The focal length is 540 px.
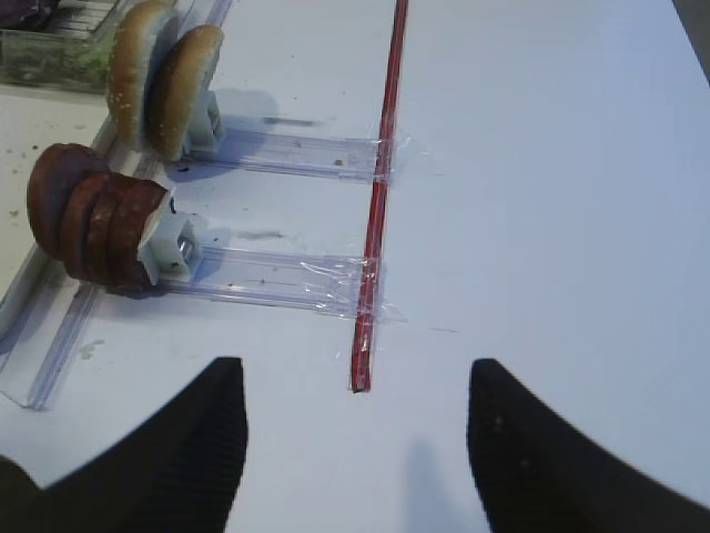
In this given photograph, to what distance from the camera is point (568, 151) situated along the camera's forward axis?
0.377 metres

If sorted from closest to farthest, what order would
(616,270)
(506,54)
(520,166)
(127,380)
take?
(127,380) → (616,270) → (520,166) → (506,54)

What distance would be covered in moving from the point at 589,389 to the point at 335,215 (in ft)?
0.566

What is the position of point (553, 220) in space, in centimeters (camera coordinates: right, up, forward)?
(12.2, 1.8, 34.1)

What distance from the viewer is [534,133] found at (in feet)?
1.269

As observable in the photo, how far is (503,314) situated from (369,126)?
167mm

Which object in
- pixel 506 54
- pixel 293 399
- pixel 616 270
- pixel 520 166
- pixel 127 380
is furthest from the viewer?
pixel 506 54

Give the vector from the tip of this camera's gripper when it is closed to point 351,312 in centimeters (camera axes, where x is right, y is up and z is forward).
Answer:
(-0.3, -1.0, 17.6)

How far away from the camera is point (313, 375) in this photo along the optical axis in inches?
10.92

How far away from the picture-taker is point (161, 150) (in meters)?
0.327

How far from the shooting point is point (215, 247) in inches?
12.77

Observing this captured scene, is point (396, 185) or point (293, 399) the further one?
point (396, 185)

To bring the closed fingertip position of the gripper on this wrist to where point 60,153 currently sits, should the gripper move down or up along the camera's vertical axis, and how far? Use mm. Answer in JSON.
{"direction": "up", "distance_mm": 71}

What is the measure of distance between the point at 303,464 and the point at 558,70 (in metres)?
0.350

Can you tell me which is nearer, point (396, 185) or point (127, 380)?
point (127, 380)

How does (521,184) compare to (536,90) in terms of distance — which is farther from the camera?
(536,90)

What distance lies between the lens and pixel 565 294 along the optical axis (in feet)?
1.014

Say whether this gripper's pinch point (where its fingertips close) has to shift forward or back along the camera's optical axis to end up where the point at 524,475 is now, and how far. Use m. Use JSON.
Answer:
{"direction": "back", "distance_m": 0.051}

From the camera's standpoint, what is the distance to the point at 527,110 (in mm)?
401

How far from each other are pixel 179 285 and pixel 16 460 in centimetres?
11.0

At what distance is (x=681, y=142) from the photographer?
0.383 meters

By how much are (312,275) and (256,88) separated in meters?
0.176

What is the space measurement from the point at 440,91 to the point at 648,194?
0.162 m

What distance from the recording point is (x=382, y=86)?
0.413 meters

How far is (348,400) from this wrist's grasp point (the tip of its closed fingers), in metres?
0.157

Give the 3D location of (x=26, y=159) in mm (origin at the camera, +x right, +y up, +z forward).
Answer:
(-215, 59, 354)

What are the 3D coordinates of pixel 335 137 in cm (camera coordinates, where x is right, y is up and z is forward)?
(-1.6, 7.9, 37.9)
